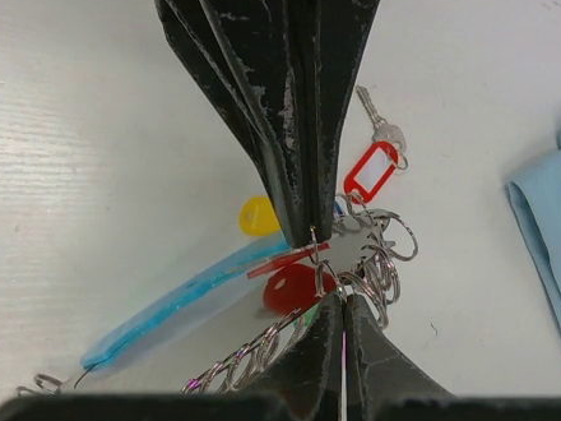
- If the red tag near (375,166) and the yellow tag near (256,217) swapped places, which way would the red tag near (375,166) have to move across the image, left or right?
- Left
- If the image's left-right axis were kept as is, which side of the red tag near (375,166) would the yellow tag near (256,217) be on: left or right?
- Left
